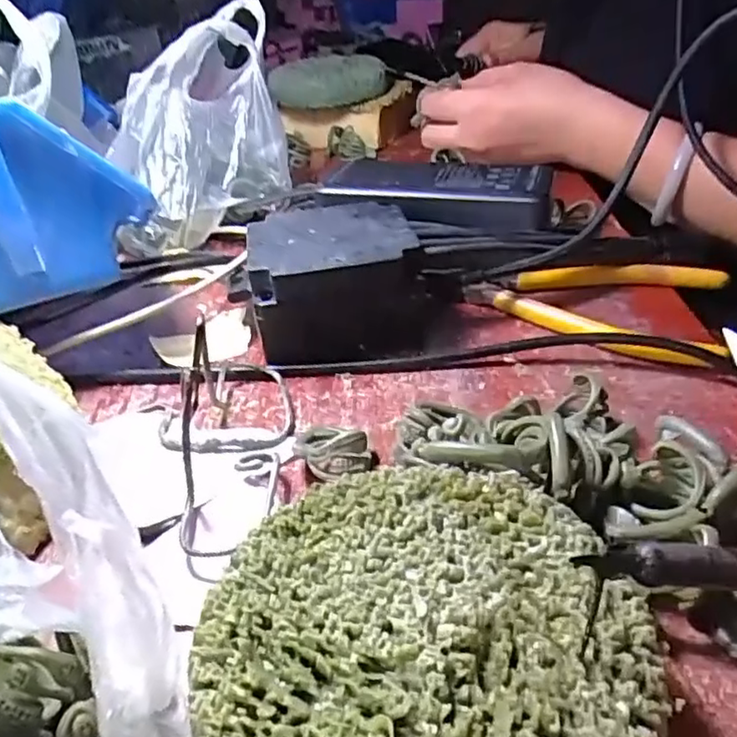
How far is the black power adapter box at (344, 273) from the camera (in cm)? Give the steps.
Edges: (251, 296), (443, 296)
Real span ≈ 9.4 cm
Span in the image = 443 − 251 = 192 px
Focal length ≈ 650 px
Distance = focal length × real span / span in the image = 650 × 9.4 / 192 = 31.8 cm
